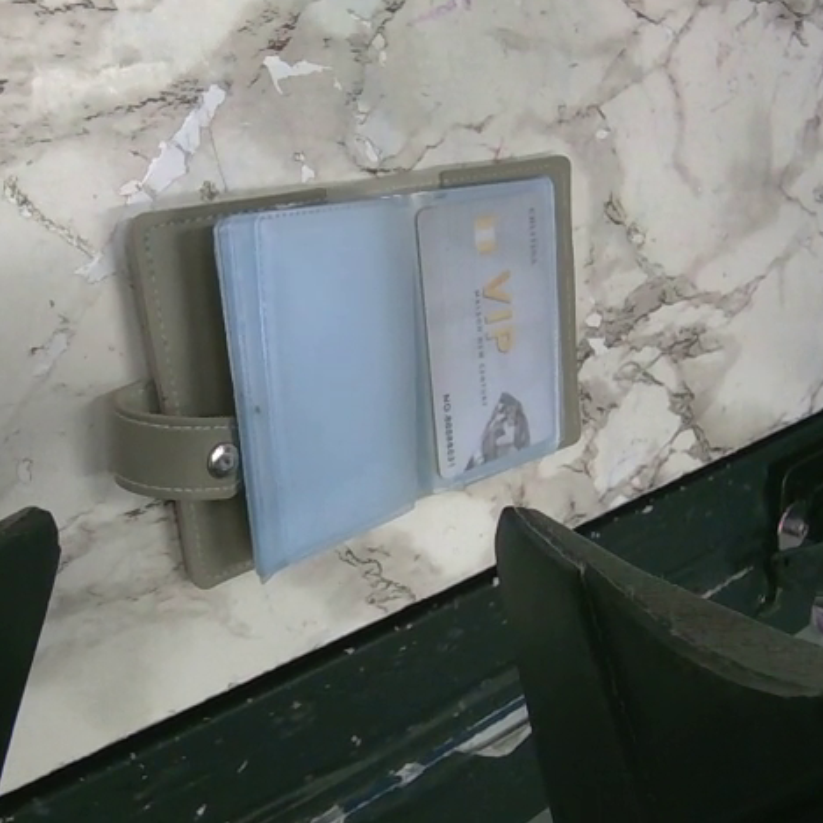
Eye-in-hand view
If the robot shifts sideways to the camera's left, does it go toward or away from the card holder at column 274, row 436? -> Toward
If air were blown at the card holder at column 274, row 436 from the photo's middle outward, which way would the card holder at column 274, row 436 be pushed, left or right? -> Left
